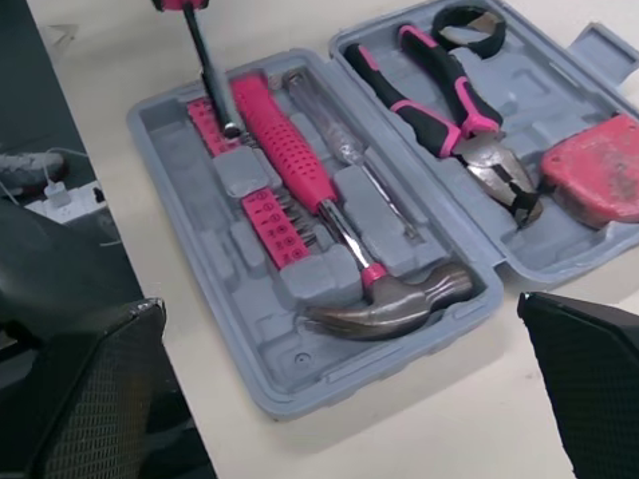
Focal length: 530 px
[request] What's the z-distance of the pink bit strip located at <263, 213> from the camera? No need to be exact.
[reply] 259 mm
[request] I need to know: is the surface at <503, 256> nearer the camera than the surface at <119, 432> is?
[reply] no
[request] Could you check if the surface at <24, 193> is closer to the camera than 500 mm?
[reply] no
